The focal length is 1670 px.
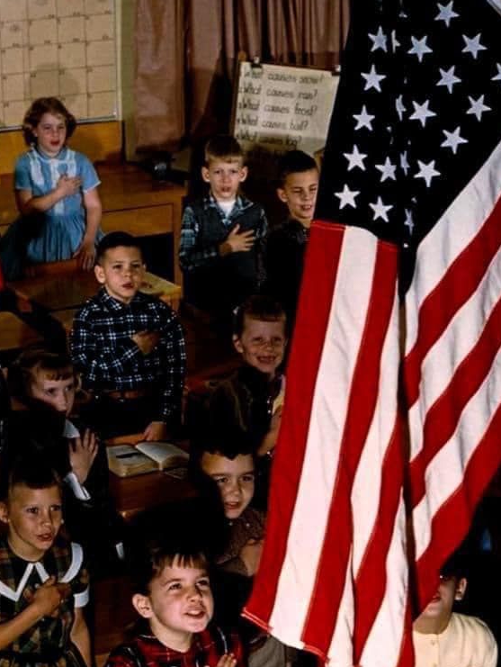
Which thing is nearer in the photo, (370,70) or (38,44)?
(370,70)

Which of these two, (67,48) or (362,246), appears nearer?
(362,246)

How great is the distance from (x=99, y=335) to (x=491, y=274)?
10.4ft

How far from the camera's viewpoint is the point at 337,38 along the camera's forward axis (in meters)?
9.18

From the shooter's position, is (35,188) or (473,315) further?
(35,188)

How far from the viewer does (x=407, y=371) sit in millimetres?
3210

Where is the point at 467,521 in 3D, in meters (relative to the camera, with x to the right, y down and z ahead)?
(0.41, 0.36, 3.15)

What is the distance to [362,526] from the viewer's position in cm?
321

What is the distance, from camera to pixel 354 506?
3208mm

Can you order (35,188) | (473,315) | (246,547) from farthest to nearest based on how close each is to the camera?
(35,188) → (246,547) → (473,315)

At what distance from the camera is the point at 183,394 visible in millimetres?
6232

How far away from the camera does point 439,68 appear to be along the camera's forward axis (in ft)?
10.3

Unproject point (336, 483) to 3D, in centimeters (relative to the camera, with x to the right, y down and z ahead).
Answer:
(17, 29, 321)

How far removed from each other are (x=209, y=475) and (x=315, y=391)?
1.55m

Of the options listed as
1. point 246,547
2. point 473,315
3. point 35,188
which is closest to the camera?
point 473,315

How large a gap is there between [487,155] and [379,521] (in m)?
0.72

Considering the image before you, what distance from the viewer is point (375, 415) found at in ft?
10.4

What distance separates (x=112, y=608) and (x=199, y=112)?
456 centimetres

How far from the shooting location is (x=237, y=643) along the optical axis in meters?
3.61

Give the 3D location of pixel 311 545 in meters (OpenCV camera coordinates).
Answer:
(0.12, 0.41, 3.24)

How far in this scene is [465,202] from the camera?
3130 mm

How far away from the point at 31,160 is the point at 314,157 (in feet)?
4.92

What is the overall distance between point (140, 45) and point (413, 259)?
5.65m
